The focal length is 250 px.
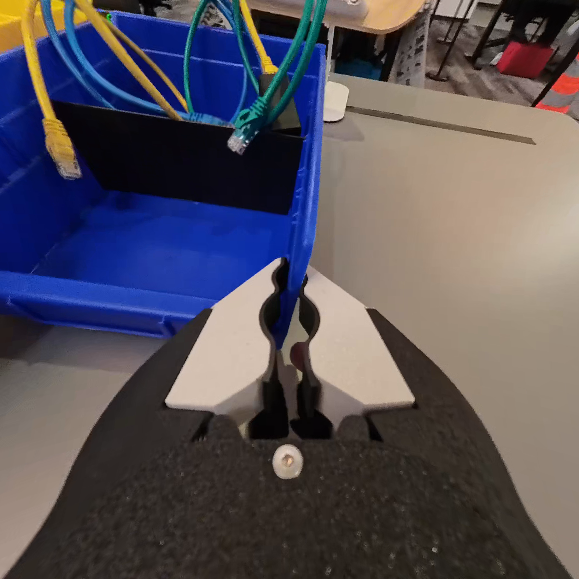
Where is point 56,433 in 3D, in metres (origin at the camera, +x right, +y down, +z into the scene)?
(-0.127, 0.078, 0.141)

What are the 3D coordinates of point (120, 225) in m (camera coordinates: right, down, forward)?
(-0.149, -0.057, 0.226)

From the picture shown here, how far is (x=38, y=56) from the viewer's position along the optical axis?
18.3 centimetres

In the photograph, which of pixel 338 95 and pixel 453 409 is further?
pixel 338 95

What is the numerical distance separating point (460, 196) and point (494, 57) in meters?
4.945

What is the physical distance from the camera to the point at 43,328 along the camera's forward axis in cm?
17.2

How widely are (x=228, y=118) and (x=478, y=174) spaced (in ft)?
1.091

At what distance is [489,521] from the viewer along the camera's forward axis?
0.139ft

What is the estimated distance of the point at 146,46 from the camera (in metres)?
0.258

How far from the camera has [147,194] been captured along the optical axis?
247 millimetres

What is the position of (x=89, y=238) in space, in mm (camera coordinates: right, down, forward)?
(-168, -43, 216)

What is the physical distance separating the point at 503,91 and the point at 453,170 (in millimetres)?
3643

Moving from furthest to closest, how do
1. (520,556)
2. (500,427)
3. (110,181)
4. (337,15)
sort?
(337,15)
(110,181)
(500,427)
(520,556)

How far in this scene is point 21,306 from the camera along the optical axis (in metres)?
0.134

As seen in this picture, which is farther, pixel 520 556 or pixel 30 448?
pixel 30 448

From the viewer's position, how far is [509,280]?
233mm

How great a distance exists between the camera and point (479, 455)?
54mm

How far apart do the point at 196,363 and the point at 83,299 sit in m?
0.094

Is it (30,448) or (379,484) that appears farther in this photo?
(30,448)

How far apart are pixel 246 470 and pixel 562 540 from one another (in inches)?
7.77

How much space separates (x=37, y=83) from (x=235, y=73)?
0.174m

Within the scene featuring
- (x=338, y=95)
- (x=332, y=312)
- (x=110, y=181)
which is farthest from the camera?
(x=338, y=95)

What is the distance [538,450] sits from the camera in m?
0.155
